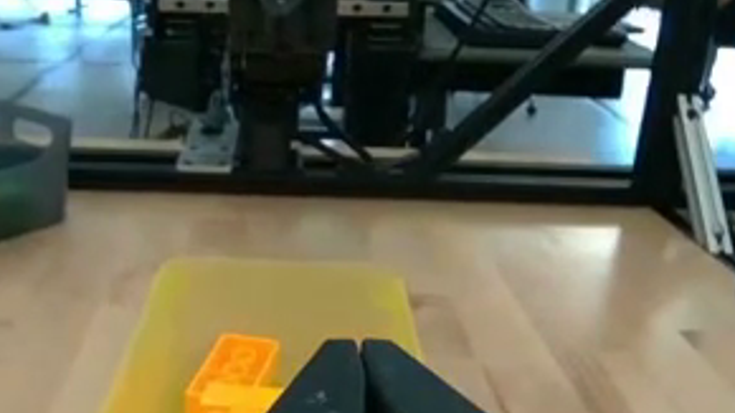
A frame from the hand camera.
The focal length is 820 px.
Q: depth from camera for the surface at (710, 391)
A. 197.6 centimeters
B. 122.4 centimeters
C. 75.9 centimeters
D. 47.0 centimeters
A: D
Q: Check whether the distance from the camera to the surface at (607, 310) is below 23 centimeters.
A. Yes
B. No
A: B
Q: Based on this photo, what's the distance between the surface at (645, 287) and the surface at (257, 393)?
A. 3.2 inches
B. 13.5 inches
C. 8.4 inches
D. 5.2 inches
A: B
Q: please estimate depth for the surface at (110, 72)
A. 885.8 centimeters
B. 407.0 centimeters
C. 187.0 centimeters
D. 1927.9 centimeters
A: B
